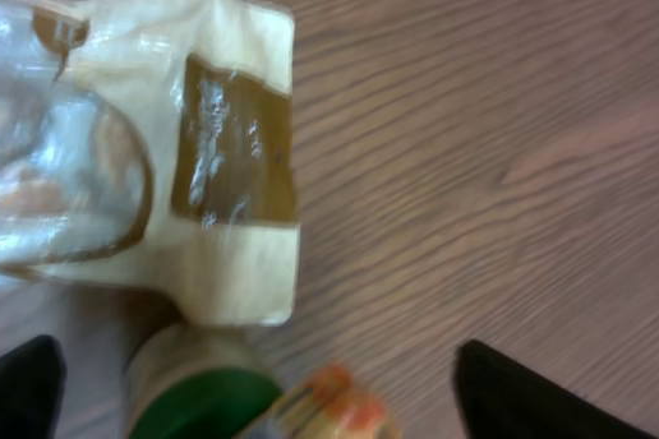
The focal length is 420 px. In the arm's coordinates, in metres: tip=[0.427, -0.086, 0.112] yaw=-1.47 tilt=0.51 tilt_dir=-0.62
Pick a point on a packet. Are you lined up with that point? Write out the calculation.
Packet: pixel (81, 119)
Going straight down, the gripper lands at: (191, 271)
Offset right in the picture ≈ -0.046 m
Offset up in the picture ≈ 0.067 m
Picture right, in the arm's axes = (cos(yaw), sin(yaw)) = (cos(-1.47), sin(-1.47)) = (0.101, -0.995)
Picture up, in the arm's axes = (-sin(yaw), cos(yaw)) = (0.995, 0.101)
Move = offset right × picture right + offset up × picture up = -0.046 × (0.101, -0.995) + 0.067 × (0.995, 0.101) = (0.062, 0.053) m
Goal = tip + move = (0.427, -0.086) + (0.062, 0.053) = (0.489, -0.033) m
Length of the move = √(0.062² + 0.053²) = 0.082 m
Lined up (within 0.02 m)? 0.082 ≥ 0.02, so no
